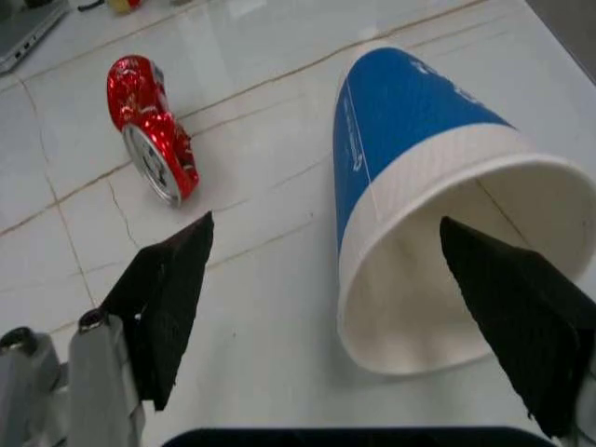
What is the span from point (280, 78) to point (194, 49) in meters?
0.15

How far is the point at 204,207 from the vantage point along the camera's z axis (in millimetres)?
221

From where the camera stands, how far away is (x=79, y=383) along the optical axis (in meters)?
0.07

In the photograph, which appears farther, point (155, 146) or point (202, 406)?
point (155, 146)

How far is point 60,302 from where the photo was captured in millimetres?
207

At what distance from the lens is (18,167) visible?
0.32 meters

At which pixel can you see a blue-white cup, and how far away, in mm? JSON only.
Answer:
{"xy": [419, 178], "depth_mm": 90}

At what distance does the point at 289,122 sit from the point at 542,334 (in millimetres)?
203

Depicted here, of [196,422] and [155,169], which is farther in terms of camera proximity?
[155,169]

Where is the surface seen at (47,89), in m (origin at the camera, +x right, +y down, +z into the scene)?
(-0.338, -0.137, 0.408)

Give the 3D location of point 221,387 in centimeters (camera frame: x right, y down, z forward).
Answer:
(-3.8, 6.2, 15.2)

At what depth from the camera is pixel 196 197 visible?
0.23 metres

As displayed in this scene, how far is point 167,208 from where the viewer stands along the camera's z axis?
230 millimetres

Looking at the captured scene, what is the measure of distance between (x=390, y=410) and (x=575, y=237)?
0.08 meters

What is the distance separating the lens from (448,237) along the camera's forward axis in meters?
0.12

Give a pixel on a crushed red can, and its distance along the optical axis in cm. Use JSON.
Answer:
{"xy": [154, 125], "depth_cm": 19.4}

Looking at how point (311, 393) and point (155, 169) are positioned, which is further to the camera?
point (155, 169)

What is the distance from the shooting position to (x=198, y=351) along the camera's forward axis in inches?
6.49

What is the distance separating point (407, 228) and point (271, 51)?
221mm
